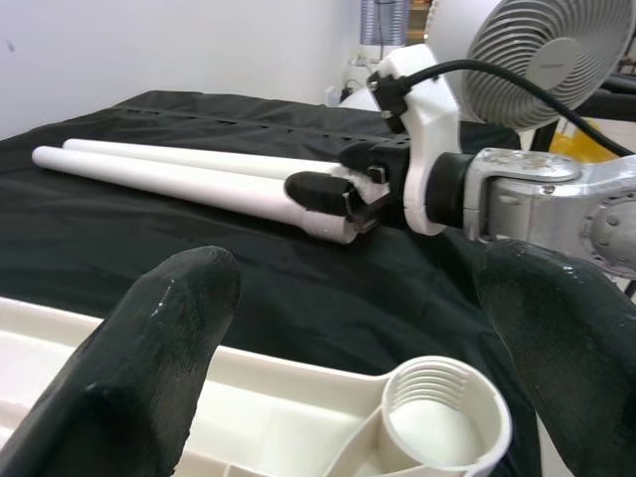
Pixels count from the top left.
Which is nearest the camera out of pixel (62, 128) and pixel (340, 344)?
Pixel (340, 344).
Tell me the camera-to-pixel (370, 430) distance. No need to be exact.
Approx. 189 millimetres.
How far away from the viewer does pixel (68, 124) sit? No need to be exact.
Approx. 563 millimetres.
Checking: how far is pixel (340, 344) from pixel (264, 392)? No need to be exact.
Approx. 59 millimetres.
